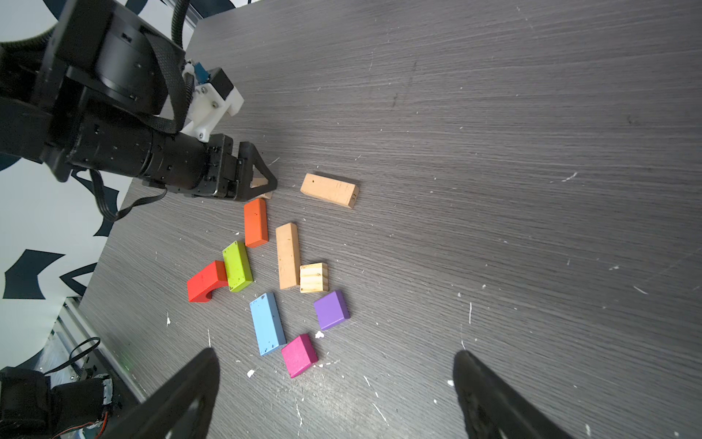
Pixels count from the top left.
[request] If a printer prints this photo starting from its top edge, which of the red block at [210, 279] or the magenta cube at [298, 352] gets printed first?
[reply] the red block
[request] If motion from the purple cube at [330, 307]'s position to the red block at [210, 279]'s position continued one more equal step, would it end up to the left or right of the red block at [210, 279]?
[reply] left
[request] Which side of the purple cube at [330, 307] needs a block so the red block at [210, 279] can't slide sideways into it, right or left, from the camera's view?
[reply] left
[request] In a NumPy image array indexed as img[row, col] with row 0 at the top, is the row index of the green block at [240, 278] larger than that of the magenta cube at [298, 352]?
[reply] no
